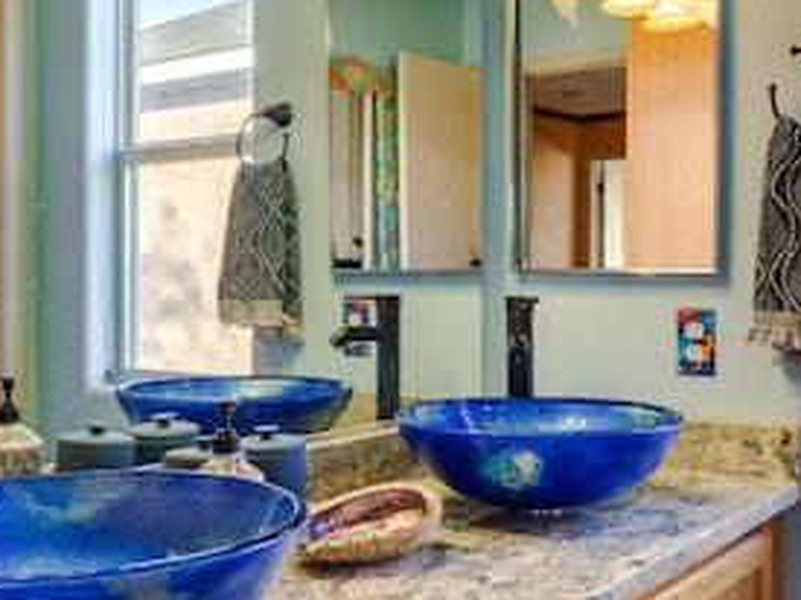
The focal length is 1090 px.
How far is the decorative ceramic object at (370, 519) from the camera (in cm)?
141.6
